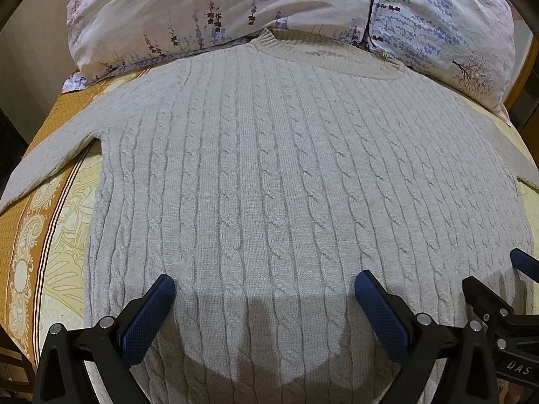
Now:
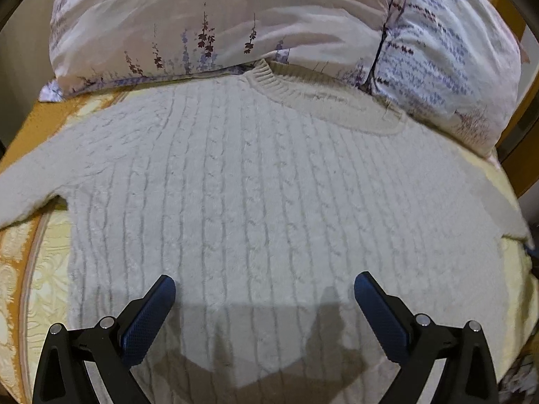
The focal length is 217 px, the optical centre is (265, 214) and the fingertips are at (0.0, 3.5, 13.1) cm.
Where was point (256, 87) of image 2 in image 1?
[262, 50]
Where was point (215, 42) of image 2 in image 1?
[222, 19]
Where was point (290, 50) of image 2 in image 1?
[288, 18]
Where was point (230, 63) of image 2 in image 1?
[238, 35]
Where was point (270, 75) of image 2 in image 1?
[273, 40]
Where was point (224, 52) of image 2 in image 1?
[231, 26]
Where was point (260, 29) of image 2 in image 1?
[259, 4]
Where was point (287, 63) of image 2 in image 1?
[287, 29]
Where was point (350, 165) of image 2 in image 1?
[350, 98]
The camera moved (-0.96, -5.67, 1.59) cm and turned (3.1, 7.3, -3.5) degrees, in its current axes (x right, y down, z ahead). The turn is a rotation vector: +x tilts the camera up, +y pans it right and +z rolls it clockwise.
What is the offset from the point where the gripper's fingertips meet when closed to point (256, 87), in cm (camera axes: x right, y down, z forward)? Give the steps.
Same point in image 1: (262, 50)
Lens distortion: too large to triangulate
Estimated depth: about 21.3 cm
Right of the camera: about -1.0 cm
Down from the camera: about -14.2 cm
From the fingertips = (right, down, depth) - fingertips = (-1.0, -14.2, 21.3) - (0.0, 3.5, 13.1) = (-1.0, -17.7, 8.2) cm
Between the fingers? no
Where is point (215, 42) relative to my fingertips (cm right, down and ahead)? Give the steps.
Same point in image 1: (222, 19)
Lens distortion: too large to triangulate
Estimated depth: about 18.7 cm
Right of the camera: about -5.7 cm
Down from the camera: about -19.9 cm
From the fingertips = (right, down, depth) - fingertips = (-5.7, -19.9, 18.7) - (0.0, 3.5, 13.1) = (-5.7, -23.4, 5.6) cm
Between the fingers? no
